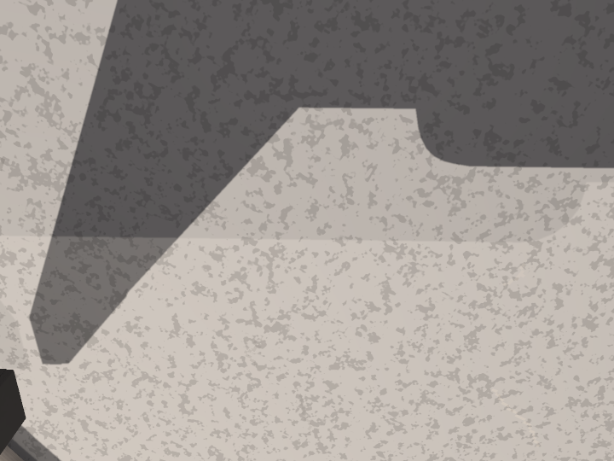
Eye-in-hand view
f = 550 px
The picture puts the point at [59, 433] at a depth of 9.6 cm.
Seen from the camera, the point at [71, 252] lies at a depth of 8.2 cm.
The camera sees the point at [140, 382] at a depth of 9.1 cm.
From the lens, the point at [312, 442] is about 9.5 cm away.
